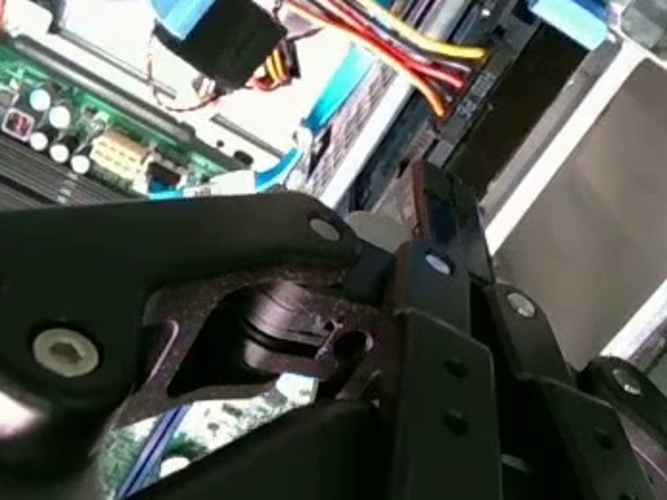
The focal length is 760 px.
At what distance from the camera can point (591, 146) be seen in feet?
0.999

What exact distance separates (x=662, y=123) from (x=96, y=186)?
0.225 metres

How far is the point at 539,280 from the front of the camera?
0.291 metres

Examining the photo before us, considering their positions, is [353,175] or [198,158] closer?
[353,175]

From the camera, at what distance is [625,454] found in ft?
0.299

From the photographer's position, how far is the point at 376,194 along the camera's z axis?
0.187m

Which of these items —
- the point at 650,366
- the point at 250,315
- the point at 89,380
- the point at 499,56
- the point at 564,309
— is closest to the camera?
the point at 89,380

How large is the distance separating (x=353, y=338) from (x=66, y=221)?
0.153 ft

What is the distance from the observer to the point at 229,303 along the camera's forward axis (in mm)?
108

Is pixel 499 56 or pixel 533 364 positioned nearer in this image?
pixel 533 364

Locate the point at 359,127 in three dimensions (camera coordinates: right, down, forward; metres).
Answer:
(0.007, -0.032, 0.199)

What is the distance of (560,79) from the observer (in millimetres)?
170

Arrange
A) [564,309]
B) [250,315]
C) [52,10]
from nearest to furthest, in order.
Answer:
[250,315] < [564,309] < [52,10]

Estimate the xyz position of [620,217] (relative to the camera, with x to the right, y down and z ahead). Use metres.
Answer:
(0.099, -0.011, 0.255)

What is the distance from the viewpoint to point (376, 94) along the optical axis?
206 mm

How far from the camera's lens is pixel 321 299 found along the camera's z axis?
0.361ft

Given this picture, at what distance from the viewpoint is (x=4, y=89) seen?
1.035 feet

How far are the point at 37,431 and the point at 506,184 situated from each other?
137mm

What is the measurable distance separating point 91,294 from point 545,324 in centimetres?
7.6

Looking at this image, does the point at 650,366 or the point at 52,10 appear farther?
the point at 52,10

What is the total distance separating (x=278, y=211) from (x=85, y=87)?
23.5 cm

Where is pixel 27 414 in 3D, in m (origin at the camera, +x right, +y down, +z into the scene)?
(-0.027, 0.014, 0.067)

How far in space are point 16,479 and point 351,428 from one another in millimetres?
35
